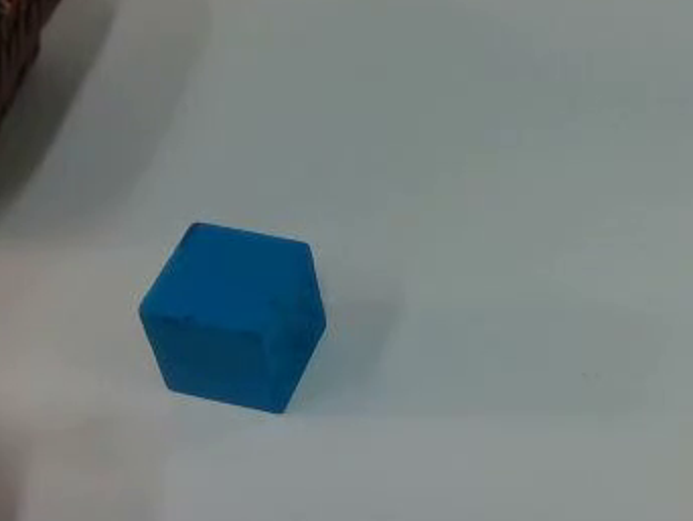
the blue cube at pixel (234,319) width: 72 millimetres
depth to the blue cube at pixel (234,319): 448 millimetres
